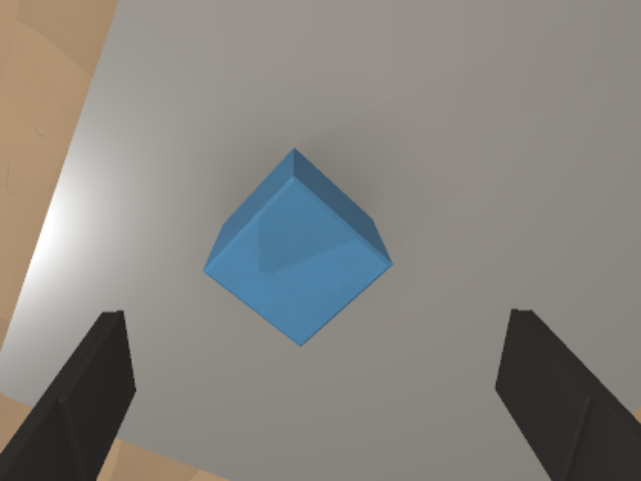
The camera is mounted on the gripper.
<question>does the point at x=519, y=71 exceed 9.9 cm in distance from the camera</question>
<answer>yes</answer>
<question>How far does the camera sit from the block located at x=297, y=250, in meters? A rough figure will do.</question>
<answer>0.13 m</answer>
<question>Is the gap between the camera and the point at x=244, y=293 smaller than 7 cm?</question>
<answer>no</answer>
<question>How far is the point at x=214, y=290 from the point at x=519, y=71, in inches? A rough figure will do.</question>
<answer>6 in</answer>
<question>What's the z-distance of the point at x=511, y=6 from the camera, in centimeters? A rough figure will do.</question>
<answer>14 cm</answer>
